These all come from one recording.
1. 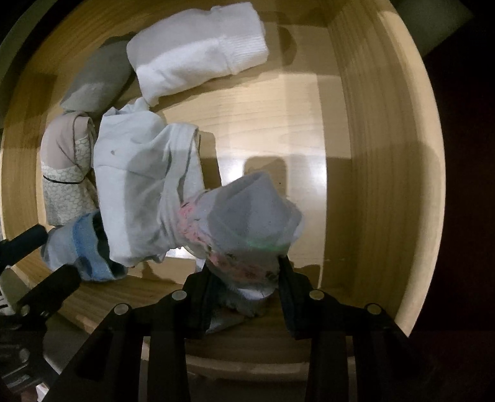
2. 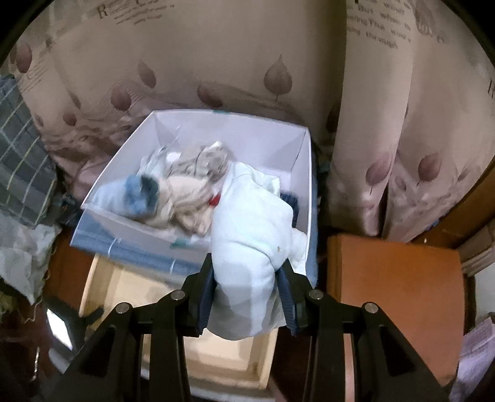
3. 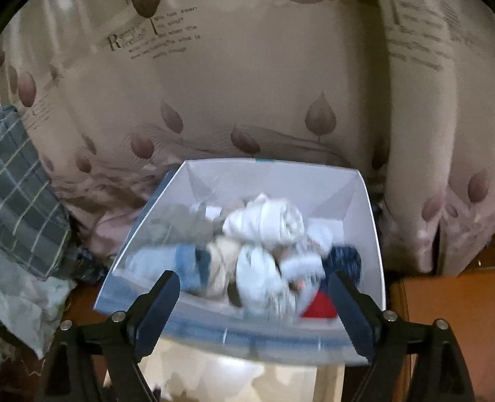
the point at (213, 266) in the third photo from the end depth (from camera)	9 centimeters
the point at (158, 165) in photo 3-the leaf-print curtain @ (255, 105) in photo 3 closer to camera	the leaf-print curtain @ (255, 105) in photo 3
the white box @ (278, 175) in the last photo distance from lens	33 centimeters
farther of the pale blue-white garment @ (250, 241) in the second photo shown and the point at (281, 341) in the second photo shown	the point at (281, 341) in the second photo shown
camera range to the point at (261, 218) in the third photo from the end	9 centimeters
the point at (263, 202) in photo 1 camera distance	9 centimeters
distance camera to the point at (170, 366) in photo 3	30 centimeters
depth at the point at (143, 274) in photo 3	19 centimeters
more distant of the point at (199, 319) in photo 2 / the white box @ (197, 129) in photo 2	the white box @ (197, 129) in photo 2
